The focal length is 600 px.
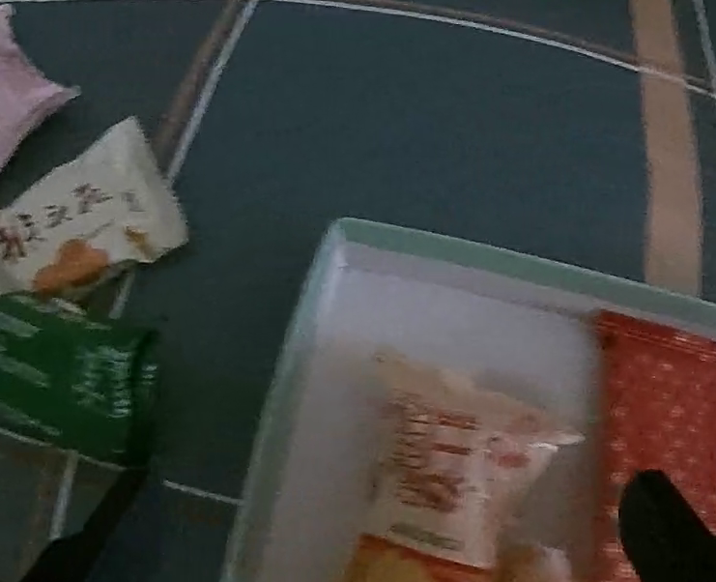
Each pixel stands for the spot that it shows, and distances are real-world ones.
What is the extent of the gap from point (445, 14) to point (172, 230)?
162mm

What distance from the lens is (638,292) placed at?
17.8 centimetres

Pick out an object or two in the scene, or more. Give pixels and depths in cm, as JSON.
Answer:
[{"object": "green packet", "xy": [60, 374], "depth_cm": 16.2}, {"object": "red patterned packet", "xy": [669, 442], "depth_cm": 16.2}, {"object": "white packet", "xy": [70, 224], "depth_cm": 19.9}]

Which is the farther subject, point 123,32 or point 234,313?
point 123,32

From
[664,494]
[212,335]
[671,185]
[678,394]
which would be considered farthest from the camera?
[671,185]

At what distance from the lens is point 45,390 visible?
163 millimetres

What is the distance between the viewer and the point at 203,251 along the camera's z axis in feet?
0.694

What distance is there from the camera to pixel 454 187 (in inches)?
8.69

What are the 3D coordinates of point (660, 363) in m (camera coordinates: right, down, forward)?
(0.101, 0.024, 0.179)

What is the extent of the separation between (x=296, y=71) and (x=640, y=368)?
0.181 m

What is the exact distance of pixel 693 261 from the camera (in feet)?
0.686

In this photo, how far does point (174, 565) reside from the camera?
0.560 feet

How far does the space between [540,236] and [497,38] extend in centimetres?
10.5

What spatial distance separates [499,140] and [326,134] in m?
0.069

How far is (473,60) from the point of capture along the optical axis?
0.807 ft

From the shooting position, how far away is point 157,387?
193 mm

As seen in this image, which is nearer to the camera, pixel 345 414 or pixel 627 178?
pixel 345 414

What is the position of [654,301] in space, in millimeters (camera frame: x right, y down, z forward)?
(98, 3, 180)
